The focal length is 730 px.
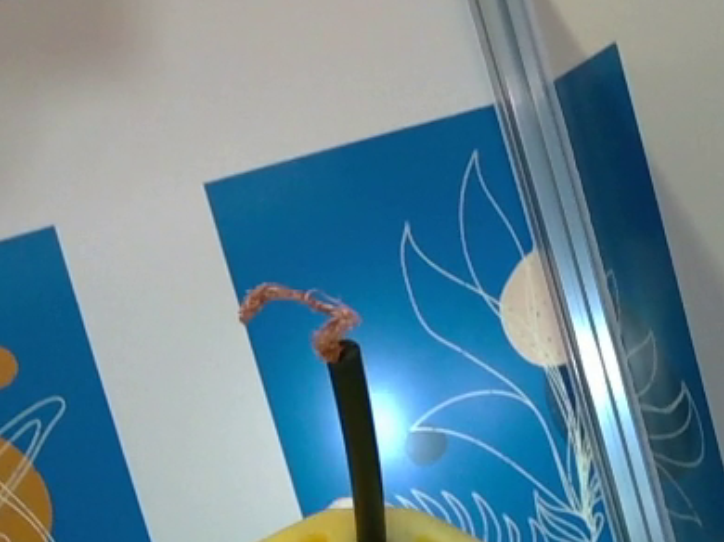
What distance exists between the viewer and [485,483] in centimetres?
62.0

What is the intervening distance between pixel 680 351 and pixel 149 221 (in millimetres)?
416

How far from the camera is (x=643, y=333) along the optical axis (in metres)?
0.553

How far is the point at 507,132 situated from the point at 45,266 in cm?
39.4

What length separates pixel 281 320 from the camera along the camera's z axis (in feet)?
1.978

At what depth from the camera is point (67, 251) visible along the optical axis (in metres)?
0.586

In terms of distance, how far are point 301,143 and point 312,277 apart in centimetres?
11.1

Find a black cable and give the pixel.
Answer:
(357,420)

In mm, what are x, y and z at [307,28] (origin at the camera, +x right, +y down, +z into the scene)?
(-45, -199, 606)

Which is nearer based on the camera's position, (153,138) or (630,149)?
(630,149)

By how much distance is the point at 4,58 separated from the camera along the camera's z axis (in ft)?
1.908

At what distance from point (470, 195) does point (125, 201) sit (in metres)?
0.284

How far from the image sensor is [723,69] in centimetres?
39.2

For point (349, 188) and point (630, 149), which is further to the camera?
point (349, 188)

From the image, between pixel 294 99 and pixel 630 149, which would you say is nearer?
pixel 630 149

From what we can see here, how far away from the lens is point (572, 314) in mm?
601

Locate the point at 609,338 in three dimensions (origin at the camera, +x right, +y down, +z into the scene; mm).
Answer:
(202, 56, 594)

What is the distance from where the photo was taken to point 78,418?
1.921 ft
